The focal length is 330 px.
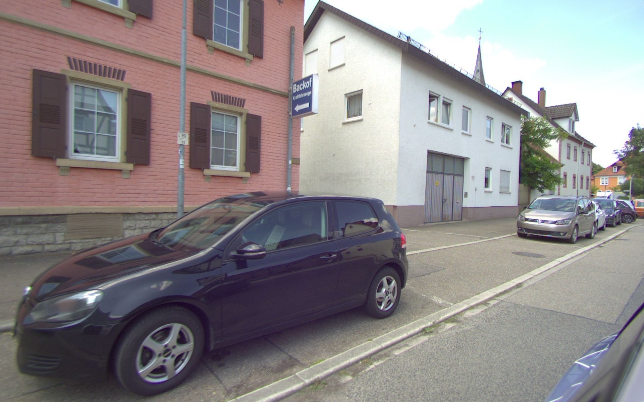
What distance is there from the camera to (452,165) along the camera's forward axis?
1728cm

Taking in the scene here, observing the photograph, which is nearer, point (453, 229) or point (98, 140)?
point (98, 140)

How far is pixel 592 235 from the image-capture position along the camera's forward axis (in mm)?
13047

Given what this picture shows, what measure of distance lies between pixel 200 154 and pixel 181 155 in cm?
49

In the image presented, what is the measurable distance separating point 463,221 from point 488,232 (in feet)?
13.7

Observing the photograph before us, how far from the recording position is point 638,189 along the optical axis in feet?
151

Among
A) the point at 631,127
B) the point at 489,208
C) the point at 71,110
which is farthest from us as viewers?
the point at 631,127

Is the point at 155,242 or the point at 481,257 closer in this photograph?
the point at 155,242

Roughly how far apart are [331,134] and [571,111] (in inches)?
1110

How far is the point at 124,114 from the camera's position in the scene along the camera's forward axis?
278 inches

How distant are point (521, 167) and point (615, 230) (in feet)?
26.4

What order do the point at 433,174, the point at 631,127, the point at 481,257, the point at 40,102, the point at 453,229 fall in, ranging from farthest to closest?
the point at 631,127, the point at 433,174, the point at 453,229, the point at 481,257, the point at 40,102

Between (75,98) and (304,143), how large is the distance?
12.4 meters

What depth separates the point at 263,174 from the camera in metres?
9.50

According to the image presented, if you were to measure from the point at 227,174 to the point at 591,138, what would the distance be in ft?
146

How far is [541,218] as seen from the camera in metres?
11.6

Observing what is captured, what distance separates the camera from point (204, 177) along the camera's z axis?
27.2 ft

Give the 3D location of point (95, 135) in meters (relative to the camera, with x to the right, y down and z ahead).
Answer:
(-4.55, -1.21, 6.83)

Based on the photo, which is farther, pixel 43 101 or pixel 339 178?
pixel 339 178

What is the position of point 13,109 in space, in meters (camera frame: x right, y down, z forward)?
(-5.38, -1.49, 5.89)

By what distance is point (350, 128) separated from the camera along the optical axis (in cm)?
1565

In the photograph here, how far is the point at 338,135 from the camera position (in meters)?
16.3

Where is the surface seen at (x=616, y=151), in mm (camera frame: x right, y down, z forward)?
(29519, -4315, 32849)
